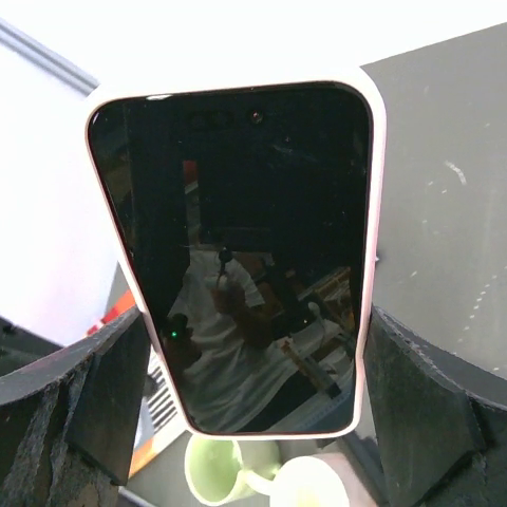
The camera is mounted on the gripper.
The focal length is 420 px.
> depth of the phone
0.108 m
> For a two-finger grasp, how wide is the phone?
0.075 m
